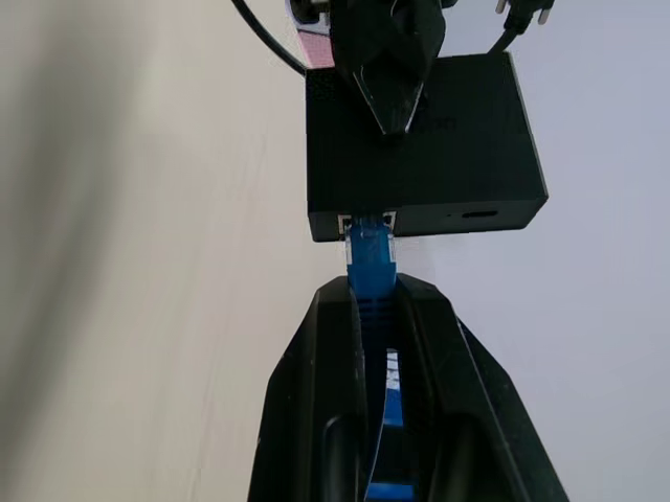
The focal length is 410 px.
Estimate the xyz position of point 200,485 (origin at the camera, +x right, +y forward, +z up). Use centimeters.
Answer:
(-7.7, 25.2, -14.5)

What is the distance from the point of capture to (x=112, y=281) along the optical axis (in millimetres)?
205

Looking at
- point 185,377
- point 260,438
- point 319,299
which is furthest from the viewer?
point 185,377

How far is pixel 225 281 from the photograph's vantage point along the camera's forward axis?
31.2cm

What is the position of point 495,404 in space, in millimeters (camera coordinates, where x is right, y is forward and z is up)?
(26, 62, -23)

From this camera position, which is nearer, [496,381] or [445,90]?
[496,381]

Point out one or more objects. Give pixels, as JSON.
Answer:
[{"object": "blue Ethernet cable", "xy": [371, 251]}]

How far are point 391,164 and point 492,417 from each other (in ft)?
0.199

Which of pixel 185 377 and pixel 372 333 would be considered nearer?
pixel 372 333

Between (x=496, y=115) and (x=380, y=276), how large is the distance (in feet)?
0.164

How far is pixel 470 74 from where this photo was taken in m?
0.105

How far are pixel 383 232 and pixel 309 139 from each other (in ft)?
0.097

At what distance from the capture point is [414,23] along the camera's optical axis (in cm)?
10.6

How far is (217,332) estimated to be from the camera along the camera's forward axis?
11.49 inches

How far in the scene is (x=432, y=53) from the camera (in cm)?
10.5

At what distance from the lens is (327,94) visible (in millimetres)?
106

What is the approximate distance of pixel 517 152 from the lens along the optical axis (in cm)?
9.7

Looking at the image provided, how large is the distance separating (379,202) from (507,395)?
49 mm
